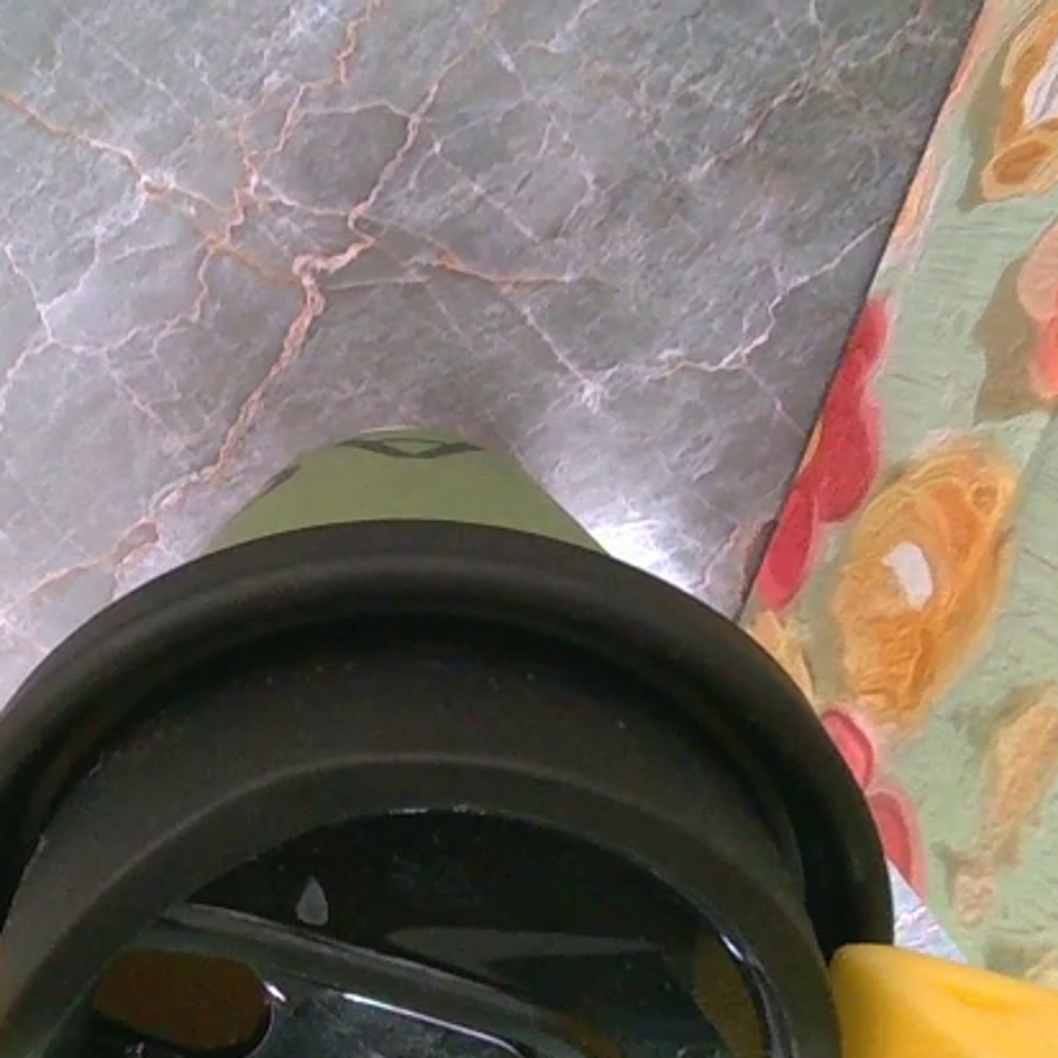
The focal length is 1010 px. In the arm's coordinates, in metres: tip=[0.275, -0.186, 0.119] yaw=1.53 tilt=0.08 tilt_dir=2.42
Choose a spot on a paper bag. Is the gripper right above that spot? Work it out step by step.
Paper bag: pixel (1031, 513)
Where the gripper would land: (415, 990)
Error right in the image ≈ 0.077 m
Error up in the image ≈ 0.032 m
Image right, in the arm's axes = (cos(yaw), sin(yaw)) = (cos(1.53), sin(1.53)) = (0.041, 0.999)
Image up, in the arm's axes = (-sin(yaw), cos(yaw)) = (-0.999, 0.041)
Move = error right · image right + error up · image up = 0.077 · (0.041, 0.999) + 0.032 · (-0.999, 0.041) = (-0.029, 0.078) m
Target = tip + move = (0.275, -0.186) + (-0.029, 0.078) = (0.246, -0.108) m
Distance to move = √((-0.029)² + 0.078²) = 0.083 m
Lined up (within 0.02 m)? 0.083 ≥ 0.02, so no
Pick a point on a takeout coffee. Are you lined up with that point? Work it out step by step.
Takeout coffee: pixel (416, 846)
Where the gripper would land: (415, 990)
Error right in the image ≈ 0.000 m
Error up in the image ≈ 0.023 m
Image right, in the arm's axes = (cos(yaw), sin(yaw)) = (cos(1.53), sin(1.53)) = (0.041, 0.999)
Image up, in the arm's axes = (-sin(yaw), cos(yaw)) = (-0.999, 0.041)
Move = error right · image right + error up · image up = 0.000 · (0.041, 0.999) + 0.023 · (-0.999, 0.041) = (-0.023, 0.001) m
Target = tip + move = (0.275, -0.186) + (-0.023, 0.001) = (0.252, -0.185) m
Distance to move = √((-0.023)² + 0.001²) = 0.023 m
Lined up (within 0.02 m)? 0.023 ≥ 0.02, so no
